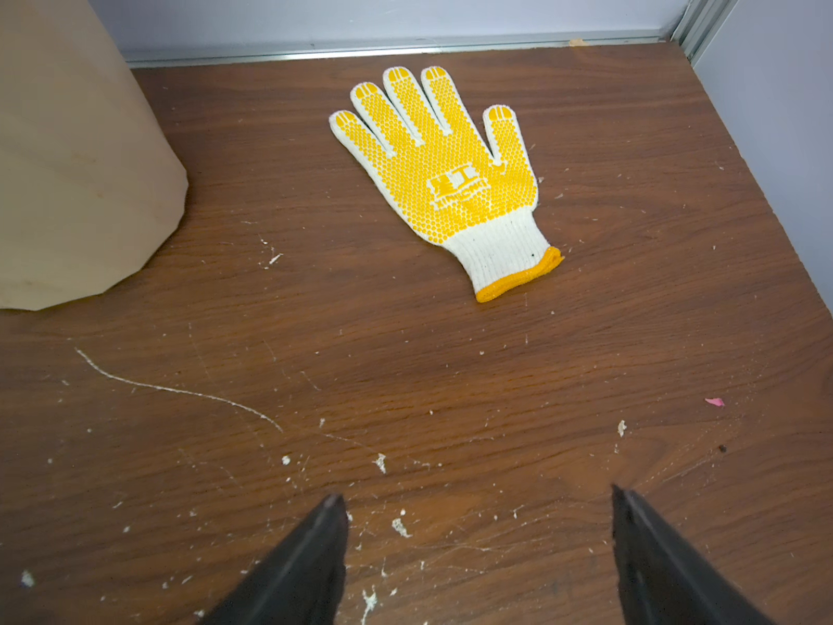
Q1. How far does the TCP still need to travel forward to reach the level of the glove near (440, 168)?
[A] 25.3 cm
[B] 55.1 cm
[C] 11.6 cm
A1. [A]

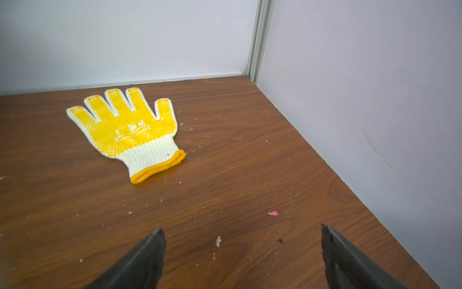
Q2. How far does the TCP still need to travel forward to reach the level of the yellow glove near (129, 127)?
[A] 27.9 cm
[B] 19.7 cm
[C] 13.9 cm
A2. [B]

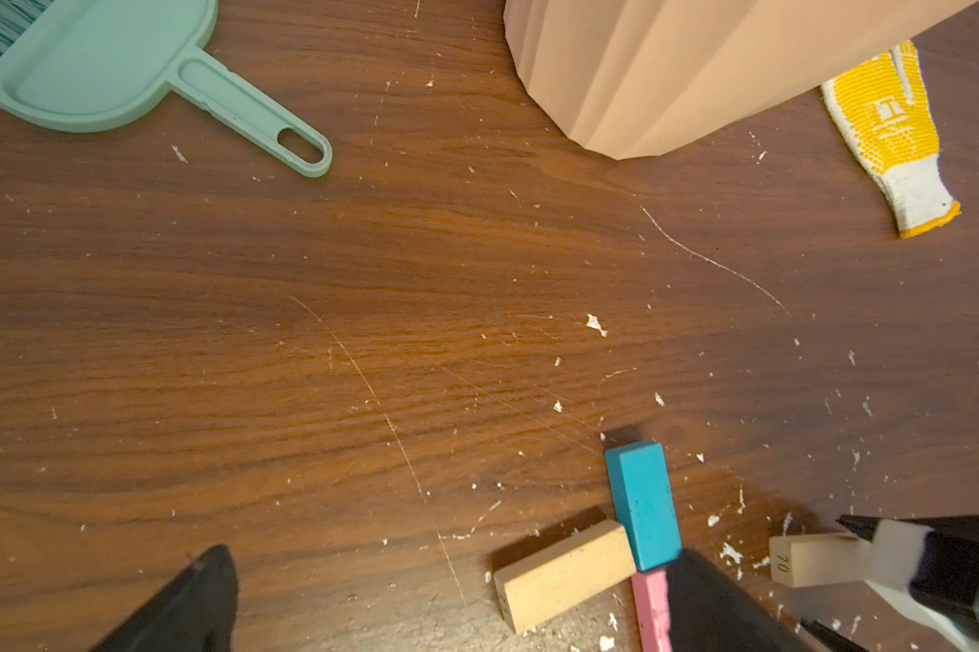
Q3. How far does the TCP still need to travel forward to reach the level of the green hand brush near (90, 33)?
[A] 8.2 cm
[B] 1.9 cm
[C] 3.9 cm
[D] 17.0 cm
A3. [D]

